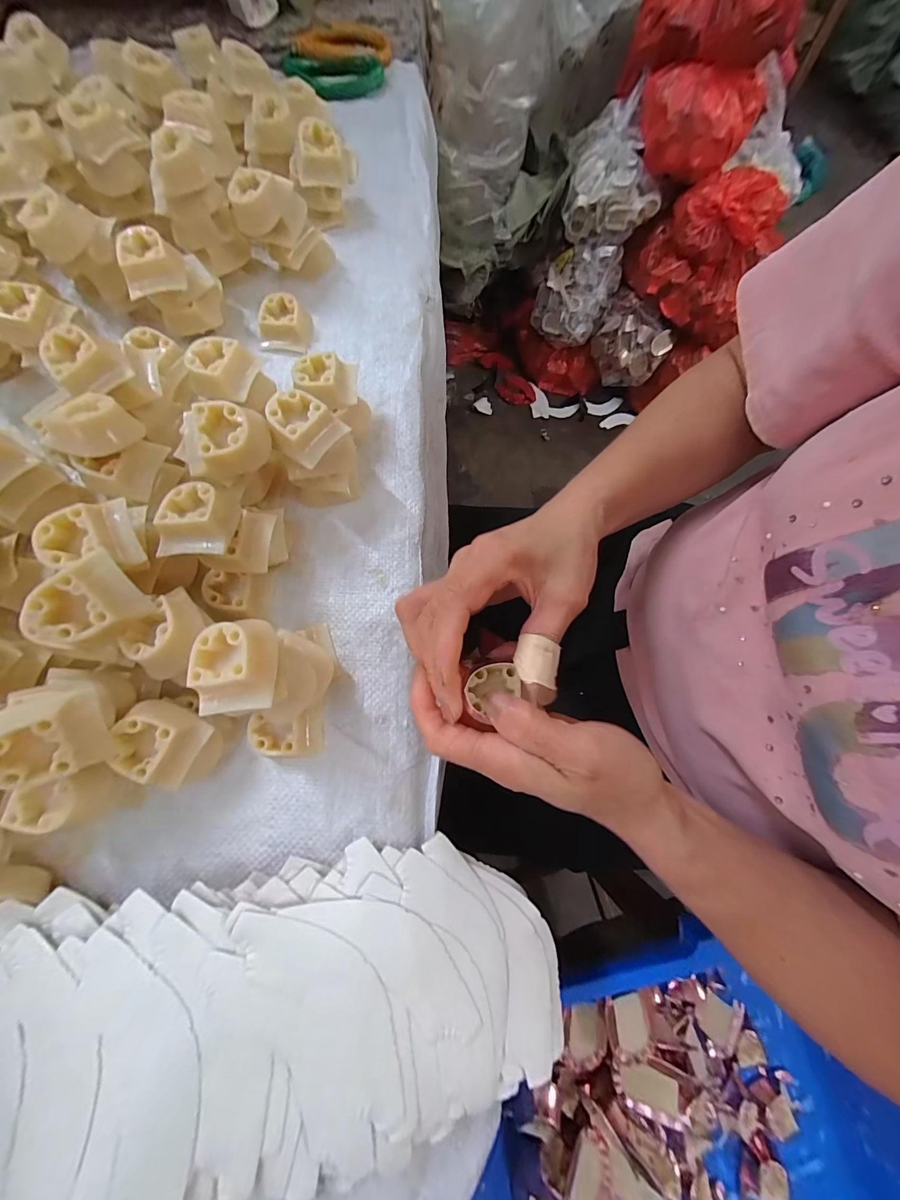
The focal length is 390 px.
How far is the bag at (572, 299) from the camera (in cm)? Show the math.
Endpoints: (602, 239), (550, 343)
Real size: about 29.6 cm
Size in pixels = sqrt((602 - 550)^2 + (343 - 239)^2) = 116 px
Distance from the camera = focal length * real size / size in pixels = 390 * 29.6 / 116 = 99.5 cm
